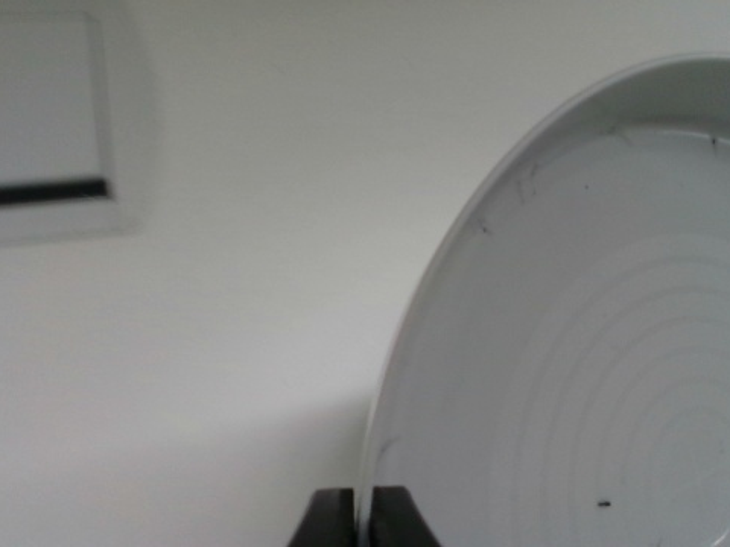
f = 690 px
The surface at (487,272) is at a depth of 0.134 m.
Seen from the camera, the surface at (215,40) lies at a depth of 0.350 m.
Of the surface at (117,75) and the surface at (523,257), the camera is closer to the surface at (523,257).
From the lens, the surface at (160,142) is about 0.330 m away.
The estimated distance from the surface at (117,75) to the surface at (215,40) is 0.050 m.
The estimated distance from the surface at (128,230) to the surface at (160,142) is 0.047 m.
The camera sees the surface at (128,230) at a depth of 0.313 m.
